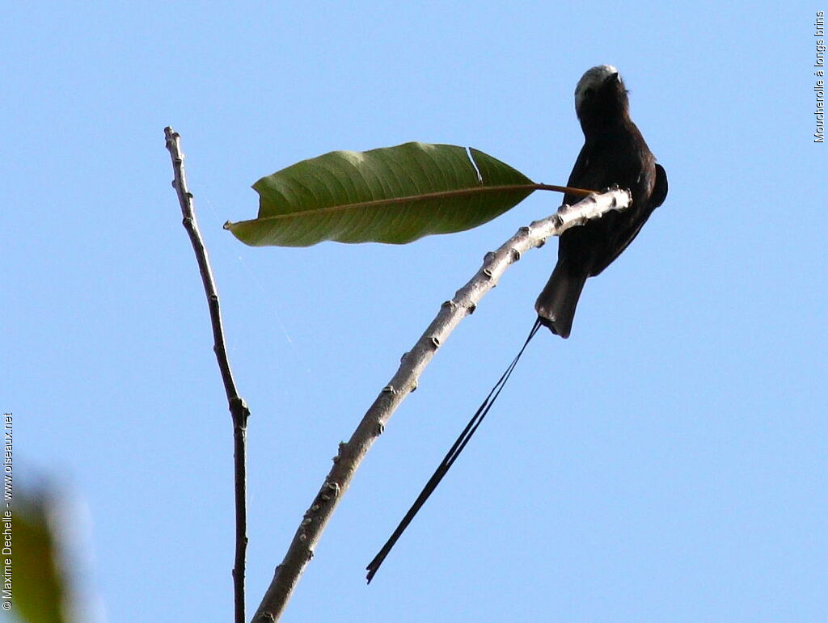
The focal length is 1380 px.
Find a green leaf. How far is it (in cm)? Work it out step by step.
Location: (381, 197)
Edge pixels: (225, 224), (540, 184)
Size in pixels = sqrt((540 - 225)**2 + (224 - 184)**2) = 318 px
Actual size ~ 13.1 cm
Depth = focal length * actual size / size in pixels = 1380 * 13.1 / 318 = 56.8 cm
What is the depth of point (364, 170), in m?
0.562
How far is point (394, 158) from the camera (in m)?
0.569
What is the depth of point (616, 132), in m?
0.826
